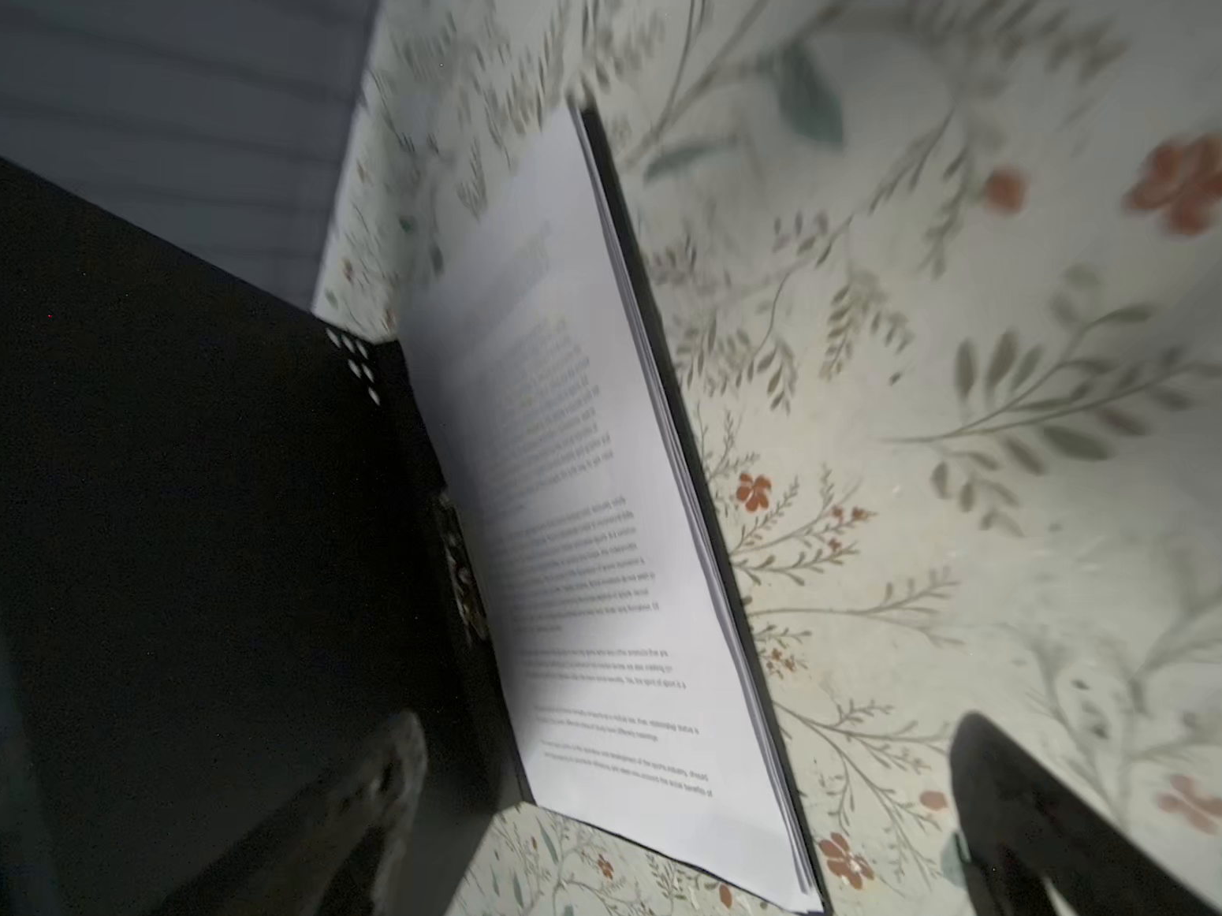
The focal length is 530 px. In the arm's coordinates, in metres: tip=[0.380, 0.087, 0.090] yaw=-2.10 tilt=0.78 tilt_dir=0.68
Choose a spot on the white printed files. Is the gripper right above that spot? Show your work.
White printed files: at (598, 514)
Spot straight below the gripper: (884, 571)
Gap right in the picture ~ -0.136 m
Gap up in the picture ~ -0.015 m (as if seen from straight overhead; perspective puts the point's pixel above the landing spot)
Picture right, in the arm's axes = (cos(yaw), sin(yaw)) = (cos(-2.10), sin(-2.10)) = (-0.505, -0.863)
Picture up, in the arm's axes = (-sin(yaw), cos(yaw)) = (0.863, -0.505)
Move = gap right * picture right + gap up * picture up = -0.136 * (-0.505, -0.863) + (-0.015) * (0.863, -0.505) = (0.056, 0.125) m
Target = tip + move = (0.380, 0.087) + (0.056, 0.125) = (0.436, 0.212) m
Length of the move = sqrt(0.056**2 + 0.125**2) = 0.137 m
Lined up (within 0.02 m)? 0.137 >= 0.02, so no
